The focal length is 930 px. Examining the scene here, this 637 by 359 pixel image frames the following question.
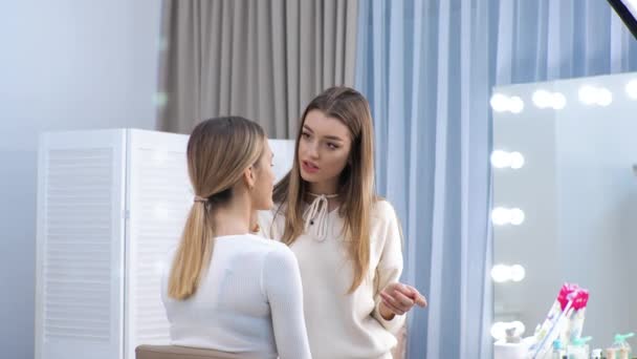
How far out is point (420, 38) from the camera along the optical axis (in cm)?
295

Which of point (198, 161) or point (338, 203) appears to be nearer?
point (198, 161)

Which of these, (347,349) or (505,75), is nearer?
(347,349)

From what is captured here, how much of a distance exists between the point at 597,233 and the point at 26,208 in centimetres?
192

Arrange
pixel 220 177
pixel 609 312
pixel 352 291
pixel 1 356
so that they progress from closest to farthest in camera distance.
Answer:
pixel 220 177
pixel 352 291
pixel 609 312
pixel 1 356

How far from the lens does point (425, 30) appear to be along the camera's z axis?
297 cm

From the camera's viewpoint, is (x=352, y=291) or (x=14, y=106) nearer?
(x=352, y=291)

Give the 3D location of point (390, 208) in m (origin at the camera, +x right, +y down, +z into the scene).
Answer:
(0.14, 0.06, 1.84)

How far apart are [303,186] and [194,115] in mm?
1856

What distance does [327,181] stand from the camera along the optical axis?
70.6 inches

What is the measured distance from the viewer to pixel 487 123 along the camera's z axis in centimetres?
279

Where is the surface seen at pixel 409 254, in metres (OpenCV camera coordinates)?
(0.29, 0.24, 2.94)

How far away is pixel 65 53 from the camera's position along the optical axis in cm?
337

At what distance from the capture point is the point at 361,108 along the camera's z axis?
1.80 m

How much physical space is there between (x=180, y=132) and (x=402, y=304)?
2156 millimetres

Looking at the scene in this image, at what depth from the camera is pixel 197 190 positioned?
1.43 metres

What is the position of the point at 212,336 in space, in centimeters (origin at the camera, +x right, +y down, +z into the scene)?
(-16, 23, 136)

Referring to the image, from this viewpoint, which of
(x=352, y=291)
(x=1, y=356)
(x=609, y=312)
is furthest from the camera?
(x=1, y=356)

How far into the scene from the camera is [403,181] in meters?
2.99

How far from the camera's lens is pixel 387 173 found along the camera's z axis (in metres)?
3.00

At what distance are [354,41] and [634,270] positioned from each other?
1214 millimetres

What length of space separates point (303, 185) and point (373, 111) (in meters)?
1.32

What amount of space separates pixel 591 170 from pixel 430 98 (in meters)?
0.66
